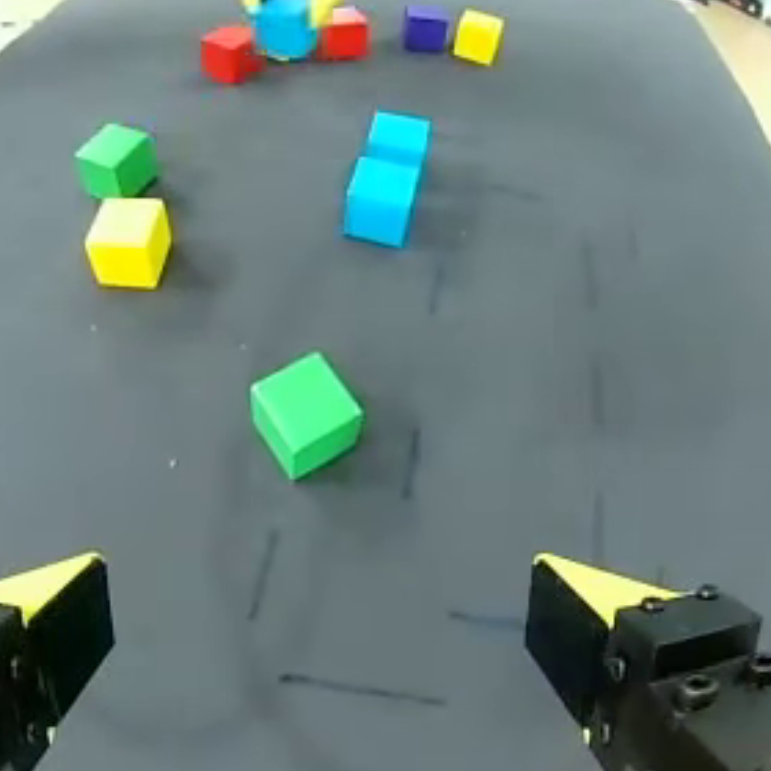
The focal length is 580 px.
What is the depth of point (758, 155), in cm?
38.6
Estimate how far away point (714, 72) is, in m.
0.462
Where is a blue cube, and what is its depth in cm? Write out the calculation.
Location: (381, 194)
Endpoints: (370, 242), (389, 161)
Apparent size = sqrt((389 - 370)^2 + (242 - 161)^2) = 83 px
Actual size: about 4.1 cm
Distance from the camera = focal length * actual size / apparent size = 580 * 4.1 / 83 = 28.7 cm
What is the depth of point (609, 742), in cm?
6.5
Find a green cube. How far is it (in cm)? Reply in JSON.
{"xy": [117, 161], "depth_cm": 26.7}
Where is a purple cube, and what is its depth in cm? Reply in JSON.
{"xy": [428, 23], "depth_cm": 37.8}
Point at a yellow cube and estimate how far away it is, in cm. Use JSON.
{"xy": [130, 235], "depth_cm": 24.1}
